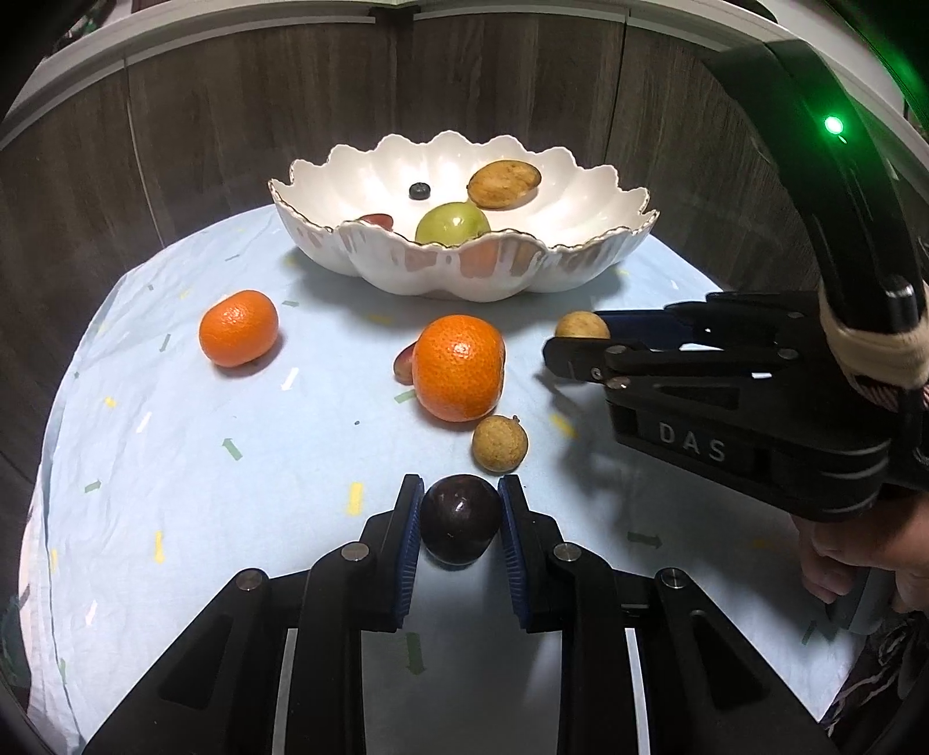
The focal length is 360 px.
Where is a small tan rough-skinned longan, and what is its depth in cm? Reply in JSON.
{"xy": [501, 441], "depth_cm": 13.3}
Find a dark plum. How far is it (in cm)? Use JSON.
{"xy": [463, 509], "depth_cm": 10.2}
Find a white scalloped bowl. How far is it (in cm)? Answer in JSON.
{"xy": [579, 226], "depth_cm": 27.4}
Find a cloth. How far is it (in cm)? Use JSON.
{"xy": [182, 473], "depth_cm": 12.8}
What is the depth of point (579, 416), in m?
0.16
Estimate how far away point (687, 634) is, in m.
0.04
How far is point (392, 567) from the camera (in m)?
0.07
